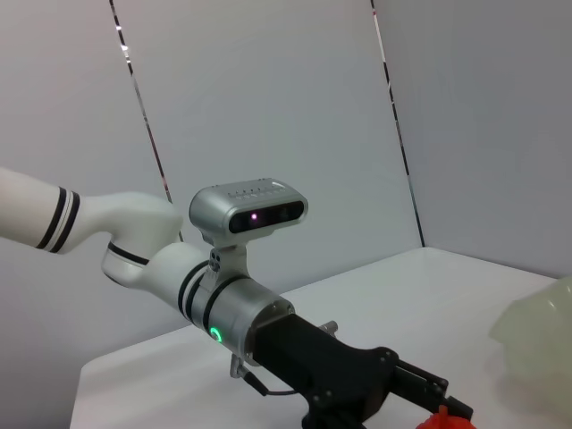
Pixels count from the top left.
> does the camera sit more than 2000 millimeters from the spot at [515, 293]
no
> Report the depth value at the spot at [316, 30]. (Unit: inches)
Somewhere near 34.2 inches.
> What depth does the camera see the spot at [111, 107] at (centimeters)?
79.2 centimeters, roughly.
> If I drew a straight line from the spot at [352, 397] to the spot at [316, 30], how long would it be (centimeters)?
Best guess: 66.8 centimeters.
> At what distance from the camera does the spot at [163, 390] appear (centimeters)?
That's 63.8 centimeters.
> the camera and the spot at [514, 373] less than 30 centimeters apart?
no
